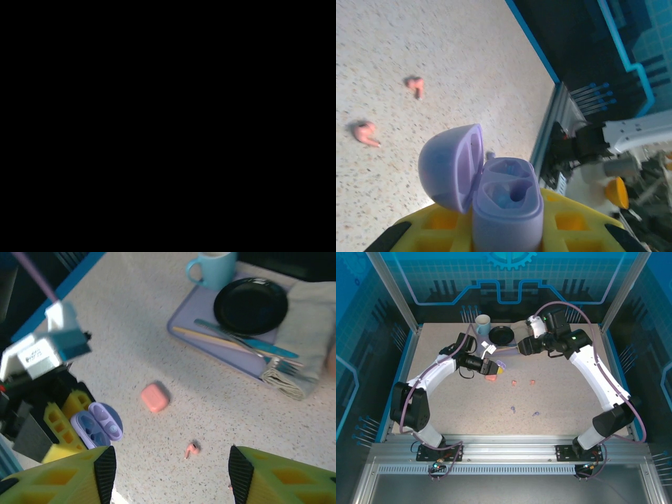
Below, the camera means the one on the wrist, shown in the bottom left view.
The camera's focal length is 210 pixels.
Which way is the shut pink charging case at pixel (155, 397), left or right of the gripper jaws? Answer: left
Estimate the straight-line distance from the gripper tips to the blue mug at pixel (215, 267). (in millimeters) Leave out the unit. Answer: 429
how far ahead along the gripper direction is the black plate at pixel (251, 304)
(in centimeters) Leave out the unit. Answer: 40.2
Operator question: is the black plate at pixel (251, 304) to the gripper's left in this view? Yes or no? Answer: no
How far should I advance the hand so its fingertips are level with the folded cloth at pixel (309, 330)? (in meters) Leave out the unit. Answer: 0.312
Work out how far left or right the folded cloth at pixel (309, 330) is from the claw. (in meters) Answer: right: 0.259
